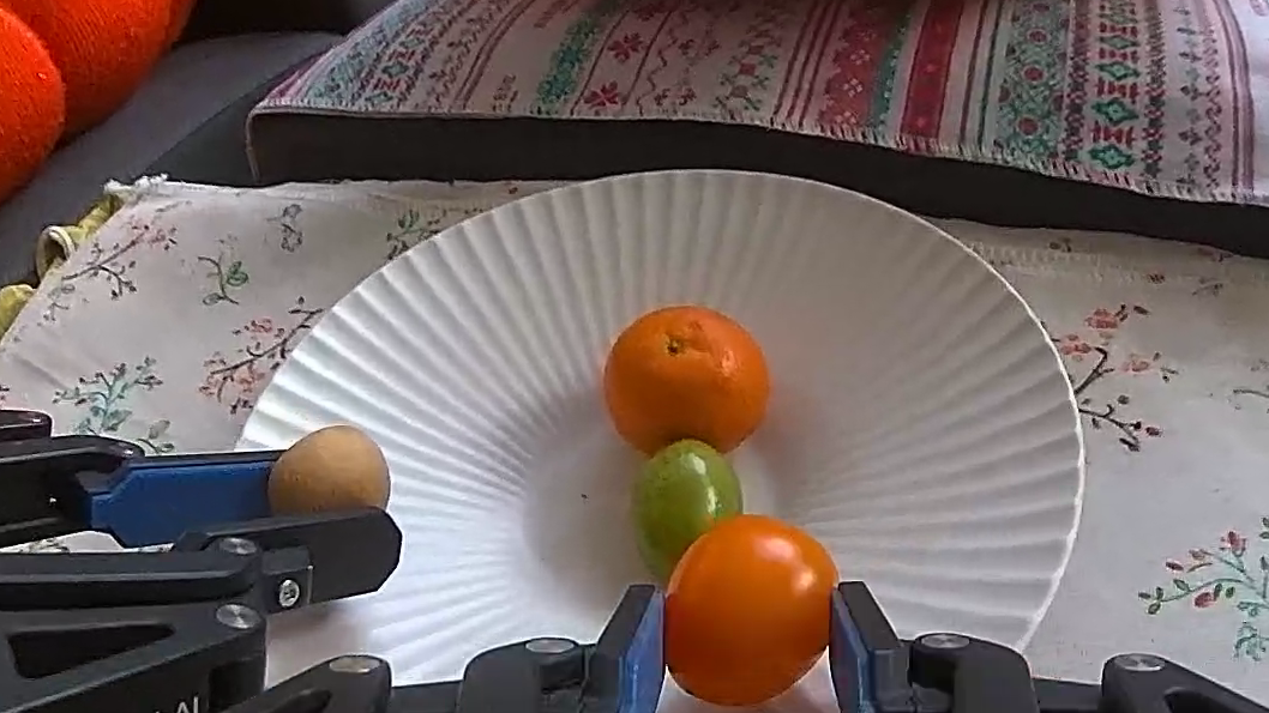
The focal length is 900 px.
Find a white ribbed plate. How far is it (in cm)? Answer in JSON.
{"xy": [921, 441], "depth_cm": 21.8}
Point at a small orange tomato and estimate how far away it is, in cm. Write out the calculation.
Pixel: (749, 598)
Edges: (734, 706), (761, 516)
Apparent size = √((761 − 734)² + (706 − 516)²) = 192 px
Real size ≈ 3.2 cm
Distance = focal length × real size / apparent size = 900 × 3.2 / 192 = 15.0 cm
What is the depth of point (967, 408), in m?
0.216
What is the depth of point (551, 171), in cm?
35.3
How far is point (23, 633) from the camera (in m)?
0.085
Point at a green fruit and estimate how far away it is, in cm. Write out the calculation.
Pixel: (681, 490)
Edges: (636, 538), (725, 458)
Apparent size = √((725 − 636)² + (538 − 458)²) = 120 px
Real size ≈ 2.8 cm
Distance = focal length × real size / apparent size = 900 × 2.8 / 120 = 21.0 cm
